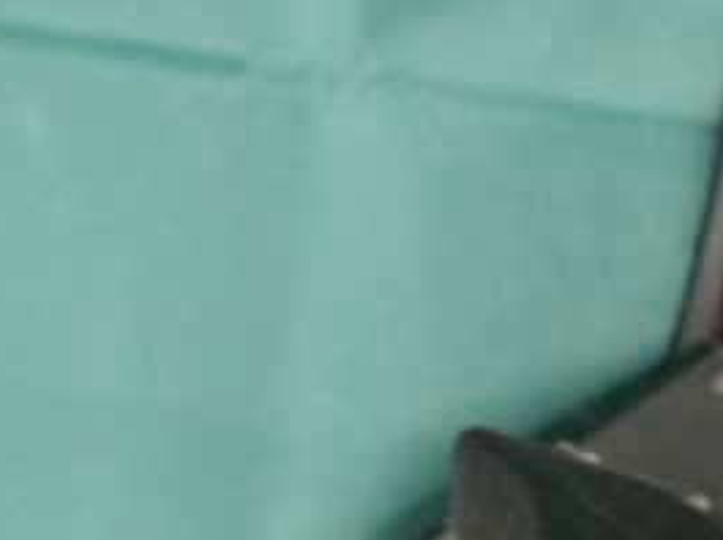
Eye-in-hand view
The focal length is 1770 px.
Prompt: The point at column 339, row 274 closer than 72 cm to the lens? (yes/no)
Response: Yes.

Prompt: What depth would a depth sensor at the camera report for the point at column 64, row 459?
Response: 41.9 cm.

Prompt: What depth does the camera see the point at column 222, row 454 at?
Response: 42.1 cm.

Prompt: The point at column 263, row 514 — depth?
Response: 42.5 cm.

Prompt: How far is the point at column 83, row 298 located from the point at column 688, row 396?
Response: 13.9 cm.

